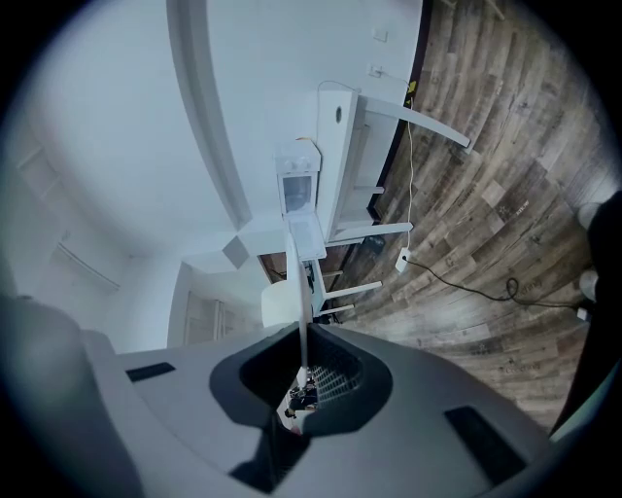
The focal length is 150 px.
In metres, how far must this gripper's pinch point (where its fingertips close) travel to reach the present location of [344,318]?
3.408

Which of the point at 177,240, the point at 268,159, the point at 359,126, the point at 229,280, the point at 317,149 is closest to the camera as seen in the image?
the point at 359,126

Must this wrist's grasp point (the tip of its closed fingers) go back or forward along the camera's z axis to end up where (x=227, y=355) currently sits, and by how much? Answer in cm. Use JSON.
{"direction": "back", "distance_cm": 5.1}

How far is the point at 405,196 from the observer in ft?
3.672

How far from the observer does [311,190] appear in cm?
91.8

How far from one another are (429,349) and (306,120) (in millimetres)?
2029

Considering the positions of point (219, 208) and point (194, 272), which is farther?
point (194, 272)

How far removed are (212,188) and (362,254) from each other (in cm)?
192.6

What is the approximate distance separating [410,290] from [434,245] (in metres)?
0.496

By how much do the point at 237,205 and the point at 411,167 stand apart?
5.105 feet

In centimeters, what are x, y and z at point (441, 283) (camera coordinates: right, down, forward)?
(95.2, 25.7, 85.0)

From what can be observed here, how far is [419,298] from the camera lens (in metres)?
1.073

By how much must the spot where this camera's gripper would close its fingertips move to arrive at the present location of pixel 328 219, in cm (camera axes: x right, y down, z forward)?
(10.6, -21.6, 70.2)

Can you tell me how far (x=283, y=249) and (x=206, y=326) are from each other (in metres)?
2.705

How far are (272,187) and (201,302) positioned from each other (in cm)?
297.3

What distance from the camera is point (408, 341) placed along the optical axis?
3.844ft

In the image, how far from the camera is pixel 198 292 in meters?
2.344

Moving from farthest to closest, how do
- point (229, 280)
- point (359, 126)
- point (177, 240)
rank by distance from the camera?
1. point (229, 280)
2. point (177, 240)
3. point (359, 126)

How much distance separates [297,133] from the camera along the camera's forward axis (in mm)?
869

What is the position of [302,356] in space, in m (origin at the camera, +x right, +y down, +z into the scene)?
(-0.007, 0.083, 0.098)

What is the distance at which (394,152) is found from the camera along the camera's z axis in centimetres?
109.6

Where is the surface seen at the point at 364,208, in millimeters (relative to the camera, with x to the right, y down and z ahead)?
(629, -466, 1634)

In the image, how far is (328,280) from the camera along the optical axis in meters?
3.175

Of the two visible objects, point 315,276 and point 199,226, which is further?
point 315,276

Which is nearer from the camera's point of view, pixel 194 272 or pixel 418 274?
pixel 418 274

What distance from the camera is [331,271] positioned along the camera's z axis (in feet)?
9.567

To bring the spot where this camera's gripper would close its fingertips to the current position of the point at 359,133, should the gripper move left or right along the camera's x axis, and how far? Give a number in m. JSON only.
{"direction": "right", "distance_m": 0.192}
